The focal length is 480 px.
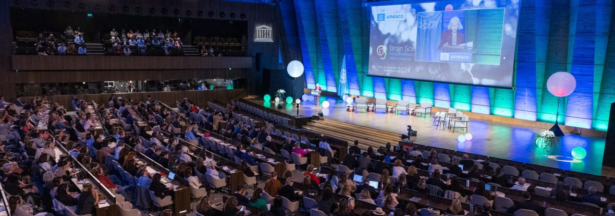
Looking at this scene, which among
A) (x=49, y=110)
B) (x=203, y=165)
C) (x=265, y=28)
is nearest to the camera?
(x=203, y=165)

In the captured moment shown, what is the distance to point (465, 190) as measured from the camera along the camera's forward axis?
388 inches

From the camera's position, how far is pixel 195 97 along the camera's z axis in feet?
89.5

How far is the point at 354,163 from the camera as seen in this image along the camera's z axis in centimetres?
1260

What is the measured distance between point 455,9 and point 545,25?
11.5ft

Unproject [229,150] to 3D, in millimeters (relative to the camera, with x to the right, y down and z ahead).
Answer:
(-2204, 1187, 13492)

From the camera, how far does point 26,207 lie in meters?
8.20

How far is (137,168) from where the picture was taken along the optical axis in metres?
10.8

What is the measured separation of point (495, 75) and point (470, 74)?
3.73 ft

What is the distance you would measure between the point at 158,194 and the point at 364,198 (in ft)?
13.4

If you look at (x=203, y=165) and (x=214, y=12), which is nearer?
(x=203, y=165)

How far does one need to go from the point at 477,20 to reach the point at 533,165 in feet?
29.2

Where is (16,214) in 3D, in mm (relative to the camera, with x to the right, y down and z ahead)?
(-4662, 1710, 7652)

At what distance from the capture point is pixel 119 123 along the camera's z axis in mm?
17344

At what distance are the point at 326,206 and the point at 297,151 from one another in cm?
514

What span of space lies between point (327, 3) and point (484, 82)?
10208mm

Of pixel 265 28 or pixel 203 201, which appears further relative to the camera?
pixel 265 28

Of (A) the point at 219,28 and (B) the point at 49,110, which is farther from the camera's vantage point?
(A) the point at 219,28

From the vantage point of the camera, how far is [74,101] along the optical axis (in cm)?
2241

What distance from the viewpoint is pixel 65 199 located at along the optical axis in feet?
27.4

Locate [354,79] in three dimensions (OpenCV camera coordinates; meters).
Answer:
(2.61, -1.62, 26.69)

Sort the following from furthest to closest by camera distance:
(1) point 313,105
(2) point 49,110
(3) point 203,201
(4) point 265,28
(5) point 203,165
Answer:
(4) point 265,28 → (1) point 313,105 → (2) point 49,110 → (5) point 203,165 → (3) point 203,201

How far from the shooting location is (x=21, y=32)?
23.8 metres
